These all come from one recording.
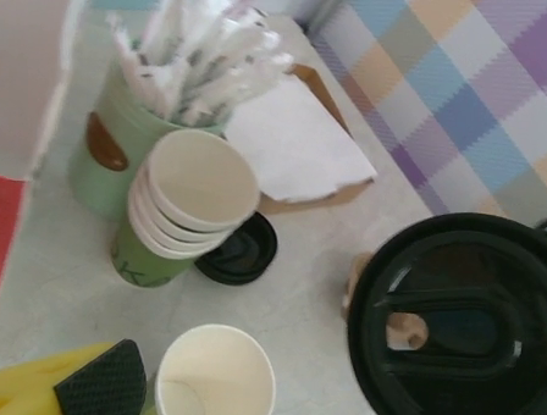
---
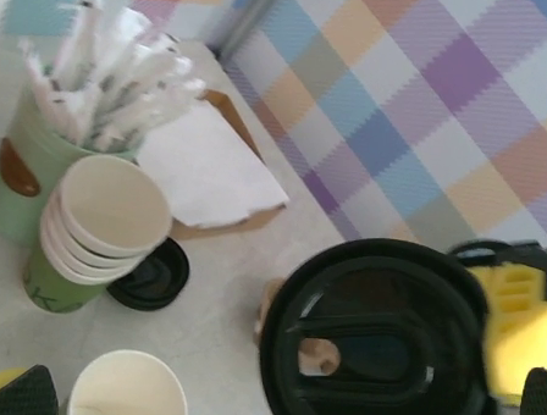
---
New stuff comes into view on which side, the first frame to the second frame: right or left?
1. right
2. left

1.

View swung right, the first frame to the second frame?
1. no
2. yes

2.

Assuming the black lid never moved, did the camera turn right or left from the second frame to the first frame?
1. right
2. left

2.

